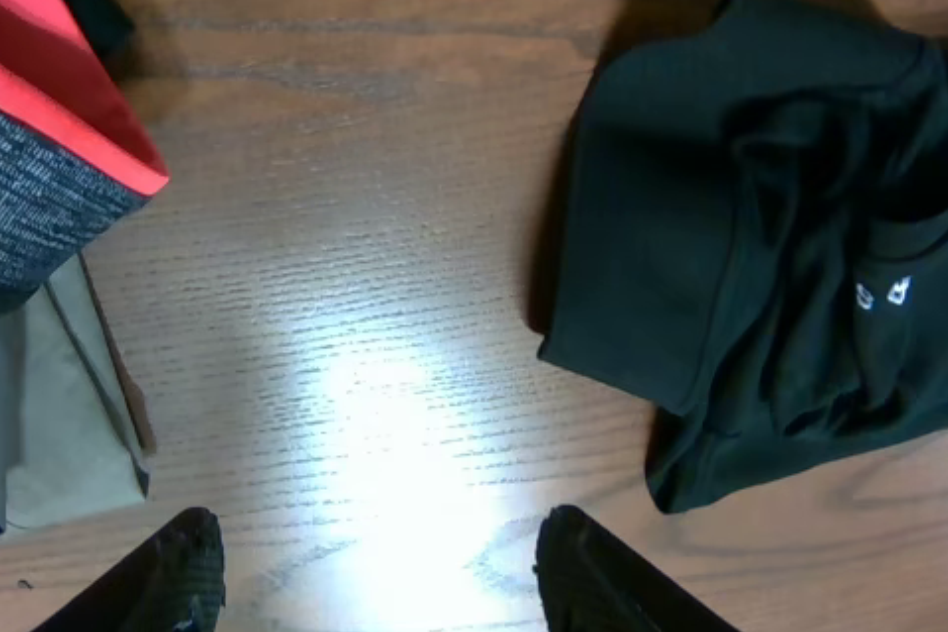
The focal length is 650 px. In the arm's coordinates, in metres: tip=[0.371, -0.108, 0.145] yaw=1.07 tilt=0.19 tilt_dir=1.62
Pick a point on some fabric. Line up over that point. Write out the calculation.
Fabric: at (784, 274)
Going straight down, the gripper lands at: (312, 257)
Error right in the image ~ 0.170 m
Error up in the image ~ -0.003 m
Image right, in the arm's axes = (cos(yaw), sin(yaw)) = (cos(1.07), sin(1.07)) = (0.480, 0.877)
Image up, in the arm's axes = (-sin(yaw), cos(yaw)) = (-0.877, 0.480)
Move = error right * image right + error up * image up = 0.170 * (0.480, 0.877) + (-0.003) * (-0.877, 0.480) = (0.084, 0.148) m
Goal = tip + move = (0.371, -0.108) + (0.084, 0.148) = (0.455, 0.040) m
Distance to move = sqrt(0.084**2 + 0.148**2) = 0.170 m
Lined up already (within 0.02 m)? 0.170 >= 0.02, so no
